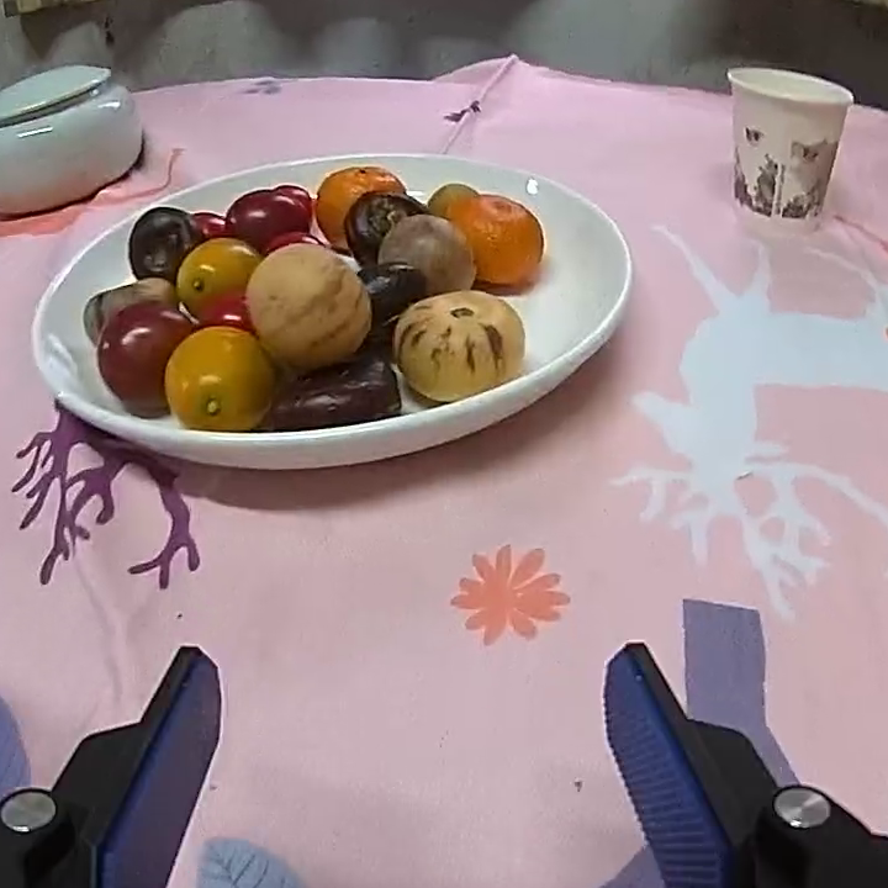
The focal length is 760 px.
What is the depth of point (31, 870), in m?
0.065
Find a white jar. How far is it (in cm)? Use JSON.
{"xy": [53, 137], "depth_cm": 44.4}
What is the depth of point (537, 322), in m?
0.310
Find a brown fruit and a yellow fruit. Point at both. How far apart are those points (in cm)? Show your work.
Brown fruit: pixel (306, 299), depth ≈ 22.8 cm
Yellow fruit: pixel (458, 343), depth ≈ 24.7 cm
Offset in the image plane ≈ 4.9 cm
Depth offset = 24.7 − 22.8 = 1.9 cm
Distance = √(offset in the image plane² + depth offset²) = √(4.9² + 1.9²) = 5.3 cm
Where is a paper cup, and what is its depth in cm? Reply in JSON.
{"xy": [786, 115], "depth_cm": 32.9}
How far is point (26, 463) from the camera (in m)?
0.272
